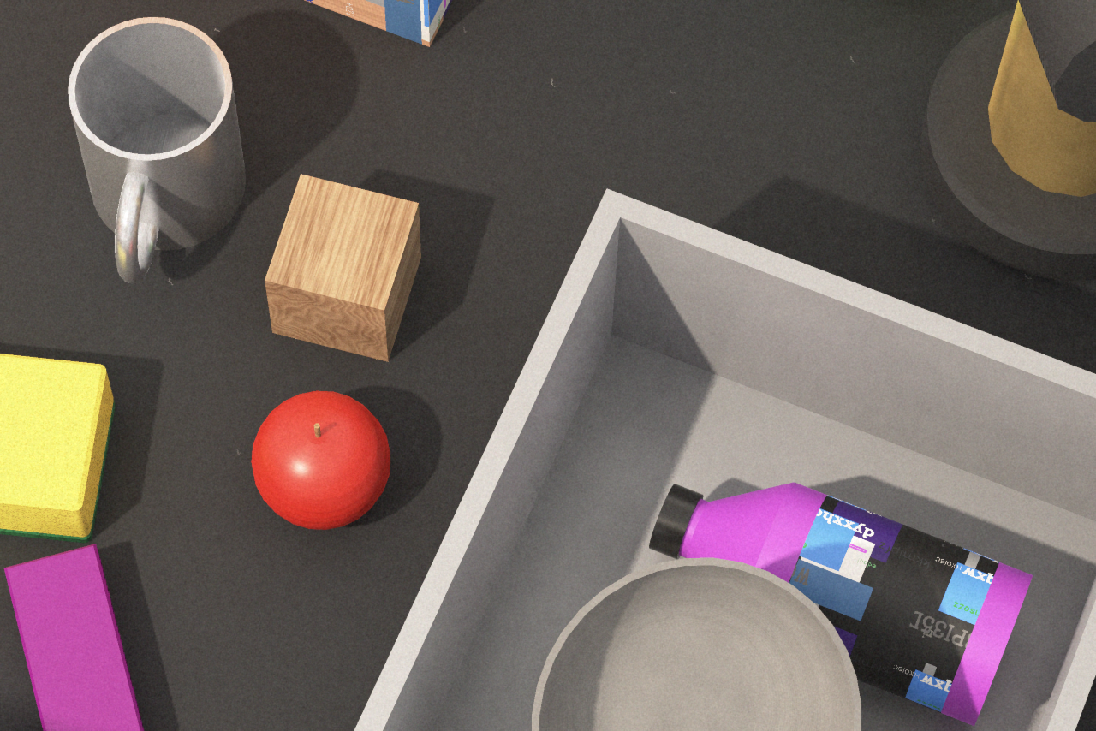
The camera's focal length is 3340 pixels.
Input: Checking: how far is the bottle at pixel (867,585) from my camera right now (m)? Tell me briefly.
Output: Looks like 1.39 m.
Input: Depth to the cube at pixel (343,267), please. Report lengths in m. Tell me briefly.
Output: The camera is 1.46 m from the cube at pixel (343,267).
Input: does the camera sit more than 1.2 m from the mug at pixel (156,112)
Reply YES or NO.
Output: YES
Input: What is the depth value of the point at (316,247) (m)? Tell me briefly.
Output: Roughly 1.47 m.
